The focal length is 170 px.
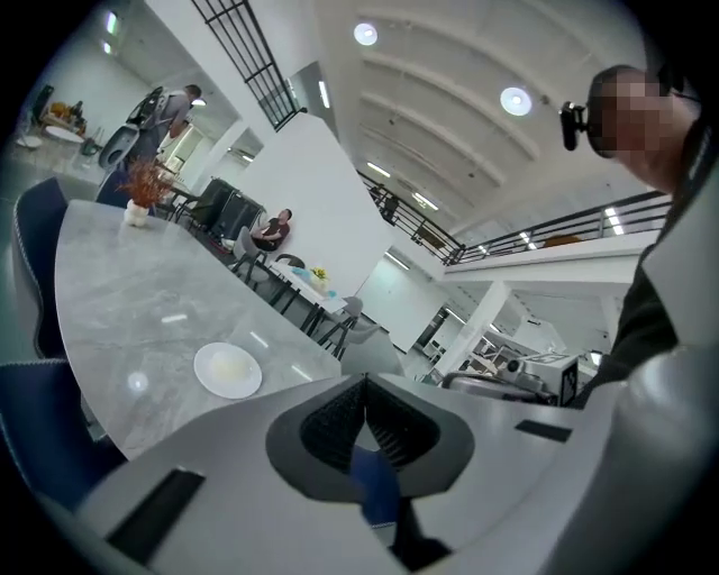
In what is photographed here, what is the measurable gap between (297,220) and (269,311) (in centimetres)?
301.6

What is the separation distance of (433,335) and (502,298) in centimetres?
318.1

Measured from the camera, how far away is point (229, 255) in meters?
2.52

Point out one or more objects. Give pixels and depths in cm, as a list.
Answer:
- plate [228, 370]: 30.0 cm

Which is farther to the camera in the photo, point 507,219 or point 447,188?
point 447,188

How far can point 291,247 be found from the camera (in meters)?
3.13

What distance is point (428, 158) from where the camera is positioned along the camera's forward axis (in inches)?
190.66

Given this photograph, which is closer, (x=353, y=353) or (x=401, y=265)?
(x=353, y=353)

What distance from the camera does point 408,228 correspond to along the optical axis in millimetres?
5121

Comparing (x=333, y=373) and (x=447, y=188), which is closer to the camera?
(x=333, y=373)

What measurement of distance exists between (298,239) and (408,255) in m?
3.11

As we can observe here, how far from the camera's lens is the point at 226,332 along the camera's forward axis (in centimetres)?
38.7

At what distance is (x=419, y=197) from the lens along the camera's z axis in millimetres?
6644

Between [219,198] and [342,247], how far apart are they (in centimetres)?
259.7

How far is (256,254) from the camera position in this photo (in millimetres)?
1814

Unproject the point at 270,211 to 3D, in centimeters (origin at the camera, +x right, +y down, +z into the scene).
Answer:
(-189.6, -160.5, 309.8)

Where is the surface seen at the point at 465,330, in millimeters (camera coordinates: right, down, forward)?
(1652, 669, 2401)

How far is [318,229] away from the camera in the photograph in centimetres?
317.4
